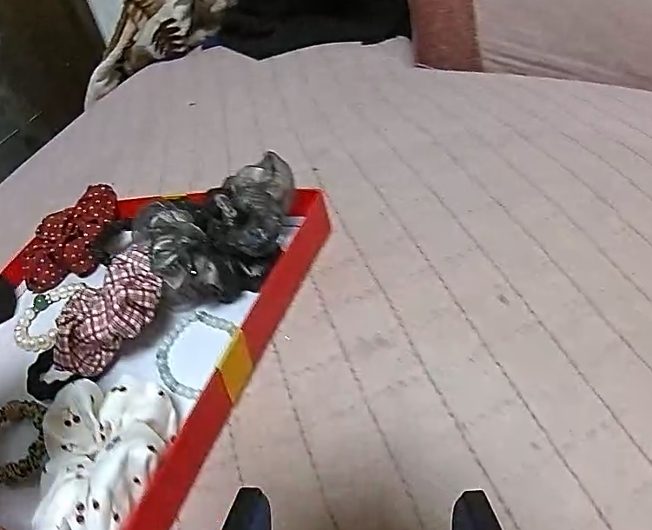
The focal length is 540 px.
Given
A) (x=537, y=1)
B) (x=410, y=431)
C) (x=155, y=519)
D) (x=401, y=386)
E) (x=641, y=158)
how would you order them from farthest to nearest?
(x=537, y=1)
(x=641, y=158)
(x=401, y=386)
(x=410, y=431)
(x=155, y=519)

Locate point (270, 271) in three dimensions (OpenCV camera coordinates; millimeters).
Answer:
(-33, 4, 317)

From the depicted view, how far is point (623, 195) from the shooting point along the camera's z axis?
13.01 inches

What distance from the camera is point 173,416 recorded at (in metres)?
0.233

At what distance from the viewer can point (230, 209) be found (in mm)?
329

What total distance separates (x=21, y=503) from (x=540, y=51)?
0.635 meters

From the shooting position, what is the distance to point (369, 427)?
0.233m

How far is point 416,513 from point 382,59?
0.585m

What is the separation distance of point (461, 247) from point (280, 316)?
11.8 centimetres

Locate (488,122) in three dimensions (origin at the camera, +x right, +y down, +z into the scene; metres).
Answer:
(0.142, -0.132, 0.453)

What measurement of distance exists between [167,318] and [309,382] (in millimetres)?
109

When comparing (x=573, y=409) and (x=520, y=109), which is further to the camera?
(x=520, y=109)

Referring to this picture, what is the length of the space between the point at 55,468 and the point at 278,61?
1.969 ft

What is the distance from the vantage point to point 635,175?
1.135ft

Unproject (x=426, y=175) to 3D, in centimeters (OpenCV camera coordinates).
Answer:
(7.5, -6.9, 39.7)

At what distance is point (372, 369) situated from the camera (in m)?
0.260

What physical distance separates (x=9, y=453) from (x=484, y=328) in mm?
275

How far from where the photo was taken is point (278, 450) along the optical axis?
0.765 ft

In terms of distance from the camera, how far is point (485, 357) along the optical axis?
0.823 feet

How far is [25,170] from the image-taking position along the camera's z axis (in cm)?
71.0

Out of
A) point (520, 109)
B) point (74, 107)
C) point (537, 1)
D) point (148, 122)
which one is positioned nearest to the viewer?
point (520, 109)

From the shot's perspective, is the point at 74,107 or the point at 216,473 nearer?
the point at 216,473

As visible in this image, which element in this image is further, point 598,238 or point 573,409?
point 598,238
